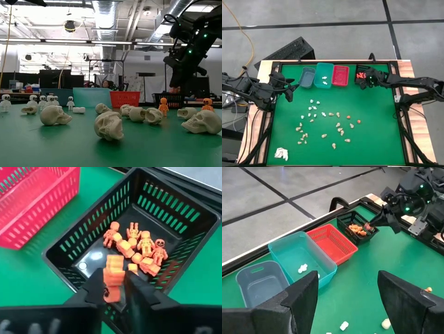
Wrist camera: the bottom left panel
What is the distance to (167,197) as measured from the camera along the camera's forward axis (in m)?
0.182

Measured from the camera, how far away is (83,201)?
0.227 m

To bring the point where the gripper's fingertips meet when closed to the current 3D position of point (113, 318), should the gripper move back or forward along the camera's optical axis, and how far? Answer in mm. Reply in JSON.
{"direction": "forward", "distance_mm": 28}

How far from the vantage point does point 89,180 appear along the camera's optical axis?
0.786 ft

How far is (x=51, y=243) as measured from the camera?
14.4 centimetres

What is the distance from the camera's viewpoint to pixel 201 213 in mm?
167

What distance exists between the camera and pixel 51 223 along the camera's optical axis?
8.39 inches

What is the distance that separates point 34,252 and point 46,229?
1.43 inches

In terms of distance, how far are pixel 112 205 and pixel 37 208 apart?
88mm

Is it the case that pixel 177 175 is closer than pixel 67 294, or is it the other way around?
pixel 67 294

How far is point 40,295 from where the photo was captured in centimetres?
17.9

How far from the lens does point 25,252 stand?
19.8cm

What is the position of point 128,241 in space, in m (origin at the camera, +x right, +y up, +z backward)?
(0.020, 0.011, -0.189)

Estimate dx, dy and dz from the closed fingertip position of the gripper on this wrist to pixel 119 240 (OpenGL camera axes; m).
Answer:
(0.007, 0.030, -0.074)

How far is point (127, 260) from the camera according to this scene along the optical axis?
188 mm

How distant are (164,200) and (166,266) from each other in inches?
3.09

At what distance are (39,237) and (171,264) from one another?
0.569ft

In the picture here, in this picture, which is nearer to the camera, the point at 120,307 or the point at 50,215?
the point at 120,307

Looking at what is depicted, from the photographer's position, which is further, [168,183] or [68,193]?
[68,193]

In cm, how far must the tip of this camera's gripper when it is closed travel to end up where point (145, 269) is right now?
7.7

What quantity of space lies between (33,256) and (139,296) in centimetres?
16.9

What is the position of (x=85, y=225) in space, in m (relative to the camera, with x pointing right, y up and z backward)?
(-0.028, 0.027, -0.166)

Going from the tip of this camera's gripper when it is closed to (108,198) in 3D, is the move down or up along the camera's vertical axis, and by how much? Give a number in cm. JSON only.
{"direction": "up", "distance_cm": 7.7}

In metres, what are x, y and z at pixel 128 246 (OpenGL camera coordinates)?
(0.021, 0.005, -0.181)

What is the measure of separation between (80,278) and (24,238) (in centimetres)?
9.0
